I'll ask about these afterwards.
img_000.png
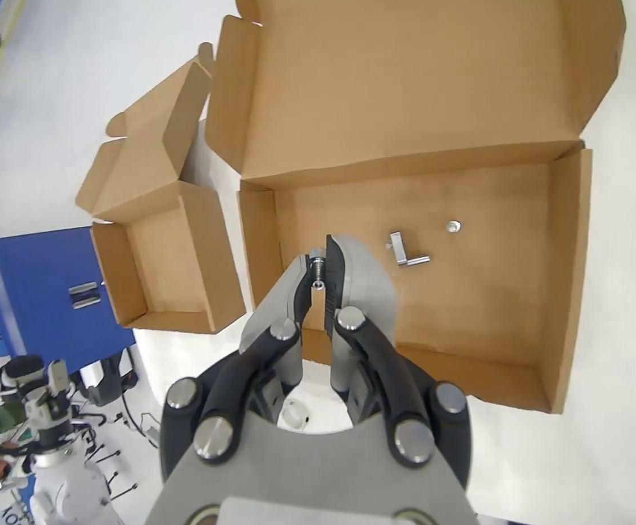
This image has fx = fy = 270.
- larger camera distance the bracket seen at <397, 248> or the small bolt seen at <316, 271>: The bracket
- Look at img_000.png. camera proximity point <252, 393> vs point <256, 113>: Point <252, 393>
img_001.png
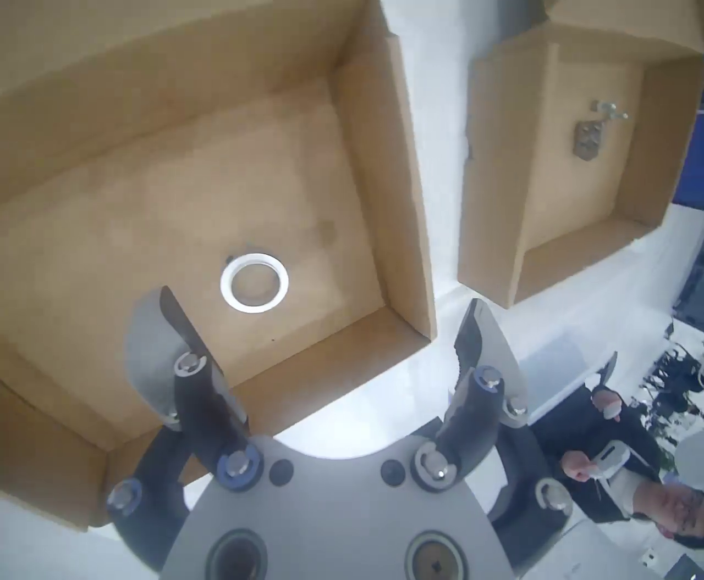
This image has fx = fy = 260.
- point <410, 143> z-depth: 0.14 m
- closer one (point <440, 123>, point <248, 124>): Point <248, 124>
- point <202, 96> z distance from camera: 0.14 m
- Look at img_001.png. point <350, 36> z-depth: 0.13 m
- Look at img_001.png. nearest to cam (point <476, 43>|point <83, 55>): Point <83, 55>
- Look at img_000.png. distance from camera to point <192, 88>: 0.38 m
